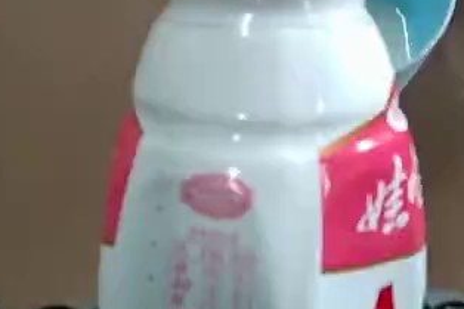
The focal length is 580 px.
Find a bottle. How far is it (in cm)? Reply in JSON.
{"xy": [262, 260], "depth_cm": 8.3}
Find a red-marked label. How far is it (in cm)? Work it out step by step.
Location: (370, 179)
Edge pixels: (371, 122), (374, 264)
Size in pixels = √((374 − 371)² + (264 − 122)²) = 142 px
True size ≈ 2.2 cm
Distance = focal length × true size ÷ size in pixels = 580 × 2.2 ÷ 142 = 9.0 cm
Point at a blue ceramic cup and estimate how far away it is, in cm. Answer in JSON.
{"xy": [410, 2], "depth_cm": 23.0}
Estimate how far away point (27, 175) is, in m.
0.27
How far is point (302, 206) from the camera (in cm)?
8.3
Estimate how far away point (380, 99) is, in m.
0.09
